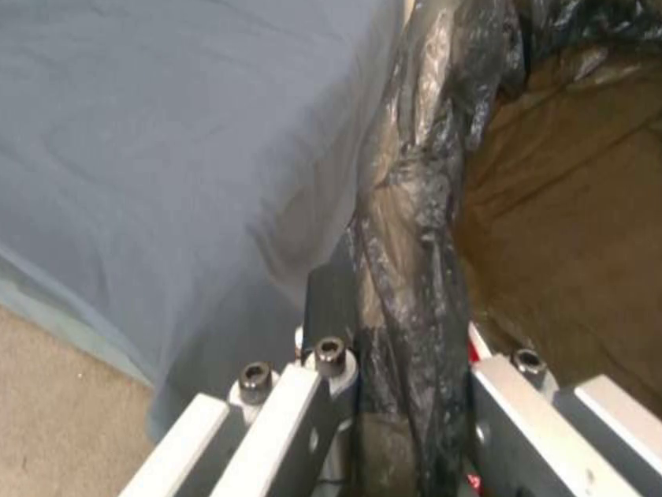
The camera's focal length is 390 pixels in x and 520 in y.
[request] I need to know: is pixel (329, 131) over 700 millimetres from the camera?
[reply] no
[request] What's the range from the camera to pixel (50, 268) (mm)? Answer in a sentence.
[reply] The range from the camera to pixel (50, 268) is 335 millimetres.
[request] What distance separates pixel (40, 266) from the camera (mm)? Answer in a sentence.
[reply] The camera sees pixel (40, 266) at a depth of 336 millimetres.
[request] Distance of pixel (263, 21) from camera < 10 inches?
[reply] no
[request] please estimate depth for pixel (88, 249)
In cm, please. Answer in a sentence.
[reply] The camera sees pixel (88, 249) at a depth of 32.2 centimetres.
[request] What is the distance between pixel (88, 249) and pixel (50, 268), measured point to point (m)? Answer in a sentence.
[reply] The distance of pixel (88, 249) from pixel (50, 268) is about 0.045 metres.
